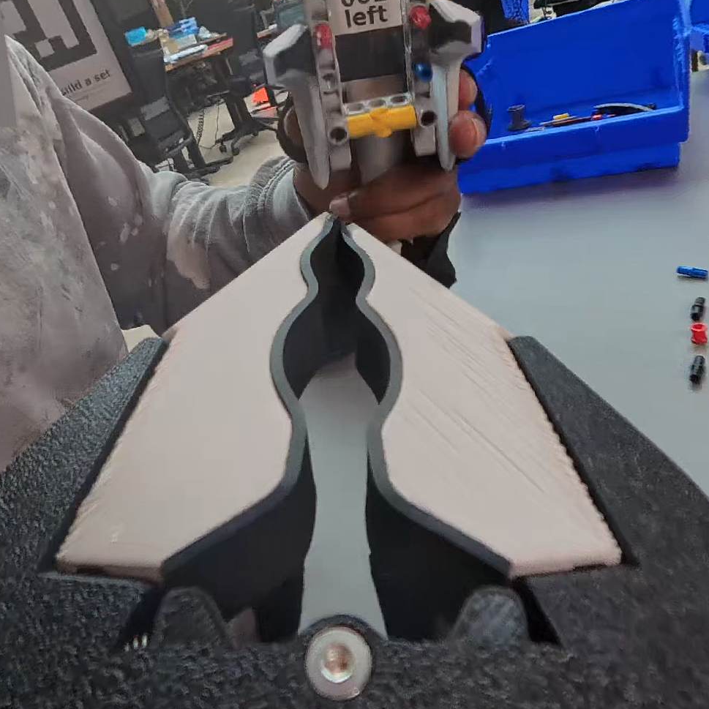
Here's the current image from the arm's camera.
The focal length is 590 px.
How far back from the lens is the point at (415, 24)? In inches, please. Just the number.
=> 6.9
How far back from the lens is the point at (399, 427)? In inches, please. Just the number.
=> 3.2
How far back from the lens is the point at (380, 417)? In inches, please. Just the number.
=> 3.3
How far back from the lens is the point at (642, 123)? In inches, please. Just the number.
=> 17.3
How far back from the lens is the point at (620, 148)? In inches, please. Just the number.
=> 18.4
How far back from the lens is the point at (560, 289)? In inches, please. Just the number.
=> 14.7
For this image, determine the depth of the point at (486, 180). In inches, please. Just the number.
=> 20.8
